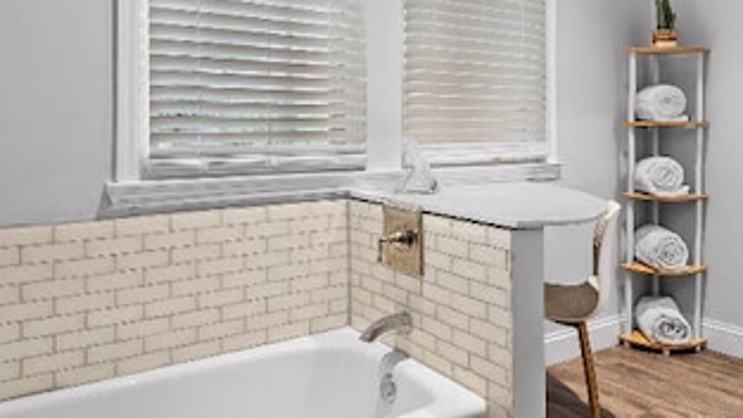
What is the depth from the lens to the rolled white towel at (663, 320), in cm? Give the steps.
Edges: (634, 323), (690, 323)
Actual span across the line of sight ≈ 27.9 cm
Apparent span = 690 - 634 = 56 px
Focal length ≈ 700 px
Depth = focal length * actual span / apparent span = 700 * 27.9 / 56 = 348.8 cm
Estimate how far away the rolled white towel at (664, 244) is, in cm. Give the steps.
Edges: (633, 249), (689, 249)
Actual span across the line of sight ≈ 27.5 cm
Apparent span = 689 - 633 = 56 px
Depth = focal length * actual span / apparent span = 700 * 27.5 / 56 = 343.8 cm
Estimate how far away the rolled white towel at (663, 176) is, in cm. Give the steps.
Edges: (632, 176), (685, 176)
Actual span across the line of sight ≈ 26.4 cm
Apparent span = 685 - 632 = 53 px
Depth = focal length * actual span / apparent span = 700 * 26.4 / 53 = 348.7 cm
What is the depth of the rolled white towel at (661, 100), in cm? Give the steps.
Edges: (634, 103), (688, 103)
Actual span across the line of sight ≈ 26.9 cm
Apparent span = 688 - 634 = 54 px
Depth = focal length * actual span / apparent span = 700 * 26.9 / 54 = 348.7 cm
